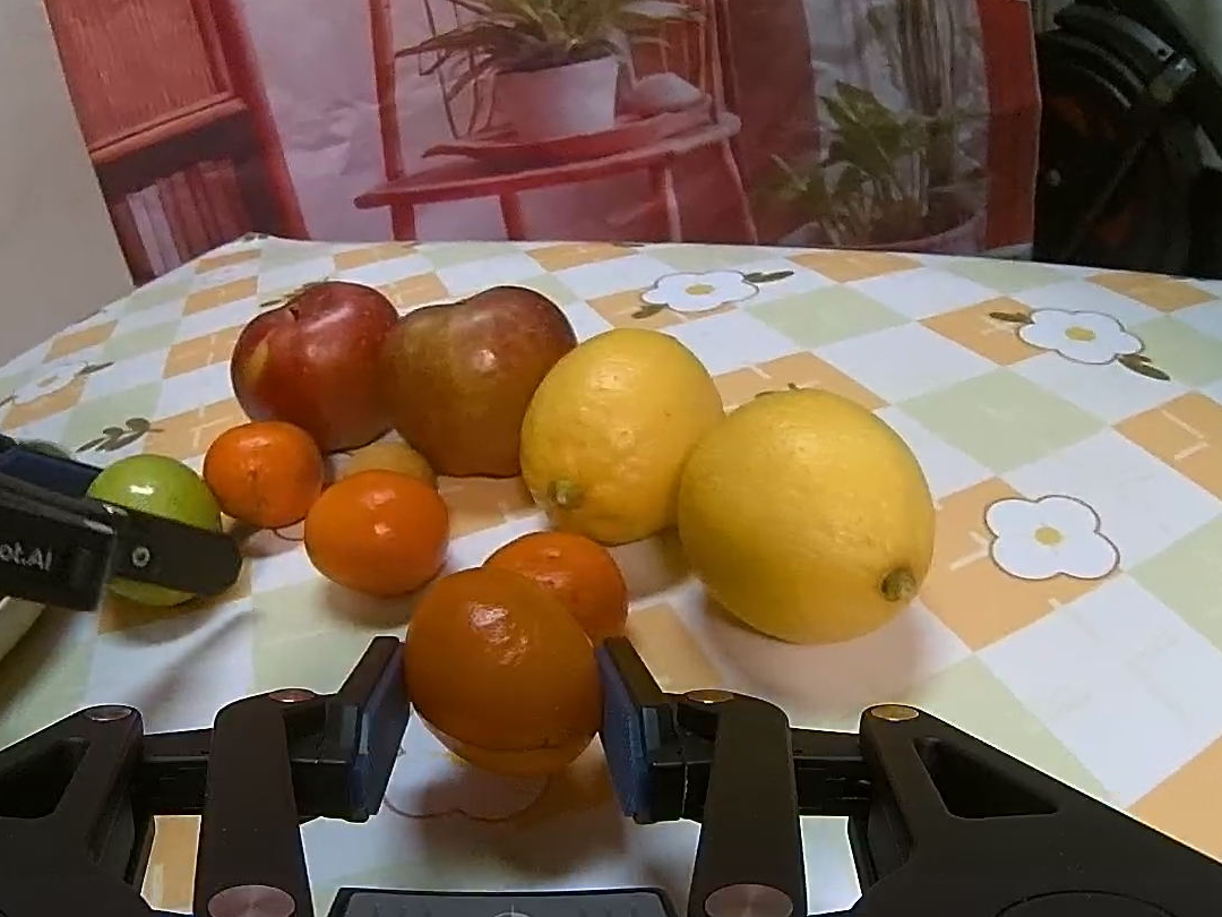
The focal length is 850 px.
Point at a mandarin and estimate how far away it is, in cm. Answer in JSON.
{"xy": [504, 670], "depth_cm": 12.7}
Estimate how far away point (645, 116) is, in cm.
91.3
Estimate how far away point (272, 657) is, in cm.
22.6
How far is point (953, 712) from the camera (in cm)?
15.9
